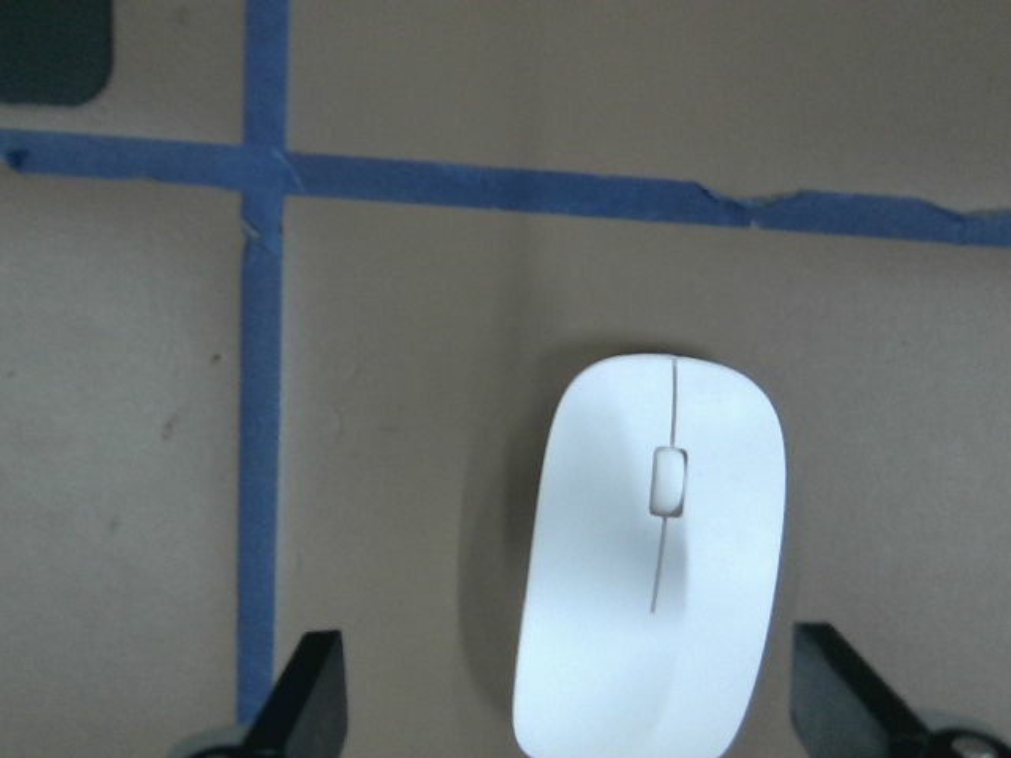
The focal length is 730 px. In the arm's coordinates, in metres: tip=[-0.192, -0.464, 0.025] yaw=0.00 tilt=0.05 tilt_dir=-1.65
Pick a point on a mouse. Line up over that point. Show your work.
Mouse: at (657, 553)
Going straight down, the gripper lands at: (559, 610)
Gap right in the picture ≈ 0.024 m
Gap up in the picture ≈ 0.014 m
Picture right, in the arm's axes = (cos(yaw), sin(yaw)) = (cos(0.00), sin(0.00)) = (1.000, 0.000)
Picture up, in the arm's axes = (-sin(yaw), cos(yaw)) = (0.000, 1.000)
Move = gap right × picture right + gap up × picture up = 0.024 × (1.000, 0.000) + 0.014 × (0.000, 1.000) = (0.024, 0.014) m
New position = tip + move = (-0.192, -0.464) + (0.024, 0.014) = (-0.168, -0.450) m
Length of the move = √(0.024² + 0.014²) = 0.028 m
Lined up already (within 0.02 m)? 0.028 ≥ 0.02, so no
